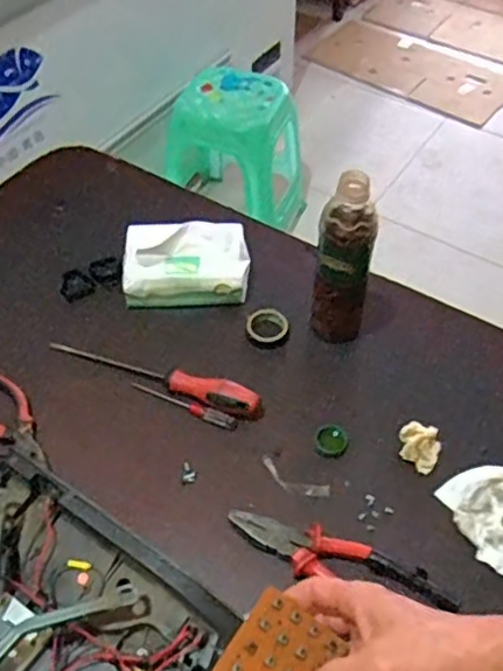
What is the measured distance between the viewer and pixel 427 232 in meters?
1.90

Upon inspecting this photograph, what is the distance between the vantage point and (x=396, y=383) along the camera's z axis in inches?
30.01

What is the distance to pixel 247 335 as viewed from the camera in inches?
30.52

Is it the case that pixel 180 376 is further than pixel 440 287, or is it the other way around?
pixel 440 287

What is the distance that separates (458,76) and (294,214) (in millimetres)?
959

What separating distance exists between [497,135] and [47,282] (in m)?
1.89

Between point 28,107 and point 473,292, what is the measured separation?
124.5cm

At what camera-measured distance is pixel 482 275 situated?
1872mm

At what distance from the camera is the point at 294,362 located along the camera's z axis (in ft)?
2.52

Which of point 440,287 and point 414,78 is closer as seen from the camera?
point 440,287

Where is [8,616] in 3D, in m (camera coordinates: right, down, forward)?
(-0.201, 0.233, 0.567)

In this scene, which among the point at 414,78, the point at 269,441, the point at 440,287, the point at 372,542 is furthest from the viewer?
the point at 414,78

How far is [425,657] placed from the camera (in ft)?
1.35

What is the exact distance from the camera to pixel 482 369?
0.78 meters

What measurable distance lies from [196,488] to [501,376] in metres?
0.37

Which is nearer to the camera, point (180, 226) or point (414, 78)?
point (180, 226)

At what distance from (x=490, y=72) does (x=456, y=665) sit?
2481mm

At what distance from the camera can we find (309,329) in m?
0.78

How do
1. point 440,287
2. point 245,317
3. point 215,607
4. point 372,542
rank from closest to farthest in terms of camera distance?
point 215,607 → point 372,542 → point 245,317 → point 440,287

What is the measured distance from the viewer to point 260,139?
165.8cm

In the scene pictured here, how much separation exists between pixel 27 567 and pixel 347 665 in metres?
0.30

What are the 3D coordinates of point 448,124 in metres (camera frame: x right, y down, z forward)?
(0.677, -0.725, 2.291)

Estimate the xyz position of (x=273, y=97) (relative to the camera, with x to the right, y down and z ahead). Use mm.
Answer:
(54, -583, 1644)
